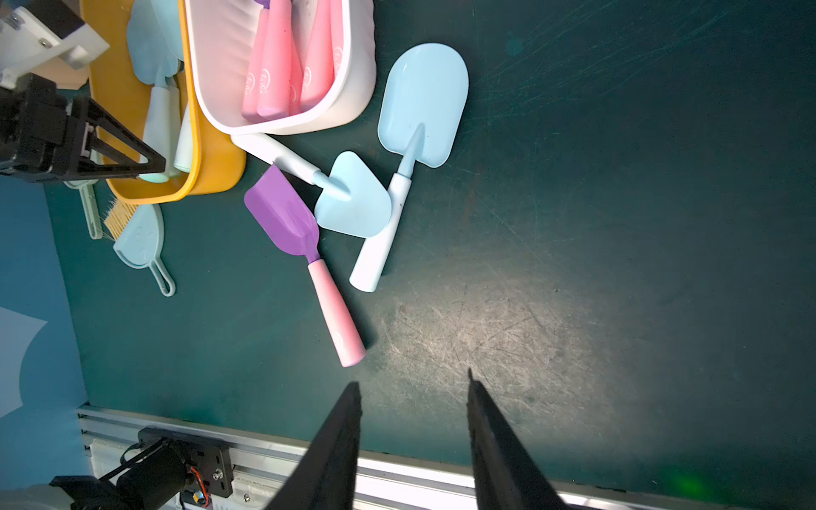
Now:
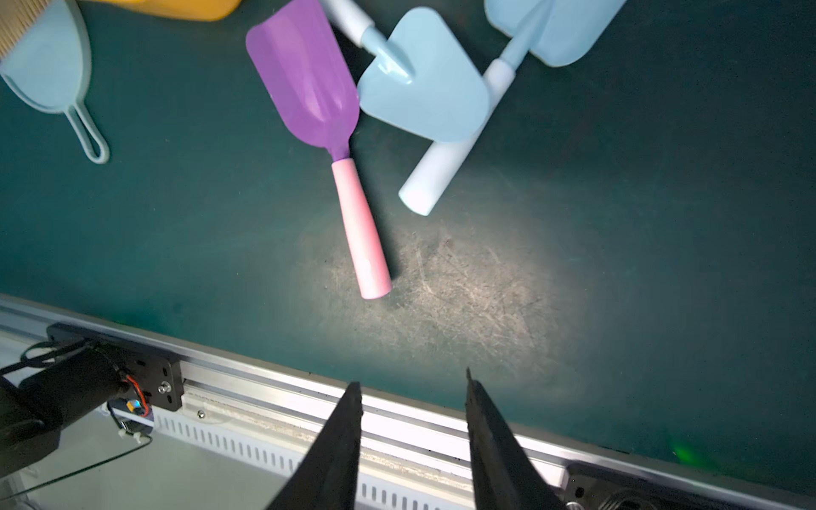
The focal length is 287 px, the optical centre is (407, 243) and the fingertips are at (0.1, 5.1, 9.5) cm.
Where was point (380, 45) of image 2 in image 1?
[324, 181]
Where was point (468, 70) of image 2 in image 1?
[378, 185]
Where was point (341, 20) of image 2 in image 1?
[298, 172]
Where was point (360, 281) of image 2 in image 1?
[338, 352]
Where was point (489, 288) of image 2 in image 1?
[441, 340]
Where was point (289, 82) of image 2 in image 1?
[274, 216]
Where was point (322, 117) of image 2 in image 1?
[299, 234]
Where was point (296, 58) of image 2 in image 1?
[275, 202]
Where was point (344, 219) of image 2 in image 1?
[321, 305]
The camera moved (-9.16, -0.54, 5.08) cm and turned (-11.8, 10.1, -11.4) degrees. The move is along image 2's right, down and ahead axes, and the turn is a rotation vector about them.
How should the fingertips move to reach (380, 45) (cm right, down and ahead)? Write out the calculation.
Same point in image 1: (324, 181)
Lens distortion: small
Corrected for the turn = (324, 181) rotated by (11.8, -10.1, 11.4) degrees = (279, 85)
Disparity in x = 279 - 380 = -101 px
Pixels from centre = 279 - 407 = -128 px
Depth = (focal length · move right - pixels from centre · move ahead) / disparity = (287 · (-9.16) - (-128) · 5.08) / (-101) = (-2628.92 - (-650.24)) / (-101) = -1978.68 / (-101) = 19.6 cm
Right of the camera ≈ -1.9 cm
Down from the camera ≈ -12.6 cm
From the fingertips = (right, down, depth) - fingertips = (-1.9, -12.6, 19.6) - (0.1, 5.1, 9.5) = (-2.0, -17.7, 10.1) cm
Between the fingers? no
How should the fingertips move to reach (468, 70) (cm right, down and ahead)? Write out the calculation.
Same point in image 1: (378, 185)
Lens distortion: small
Corrected for the turn = (378, 185) rotated by (11.8, -10.1, 11.4) degrees = (341, 107)
Disparity in x = 341 - 468 = -127 px
Pixels from centre = 341 - 407 = -66 px
Depth = (focal length · move right - pixels from centre · move ahead) / disparity = (287 · (-9.16) - (-66) · 5.08) / (-127) = (-2628.92 - (-335.28)) / (-127) = -2293.64 / (-127) = 18.1 cm
Right of the camera ≈ 3.9 cm
Down from the camera ≈ -10.2 cm
From the fingertips = (right, down, depth) - fingertips = (3.9, -10.2, 18.1) - (0.1, 5.1, 9.5) = (3.8, -15.3, 8.6) cm
Between the fingers? no
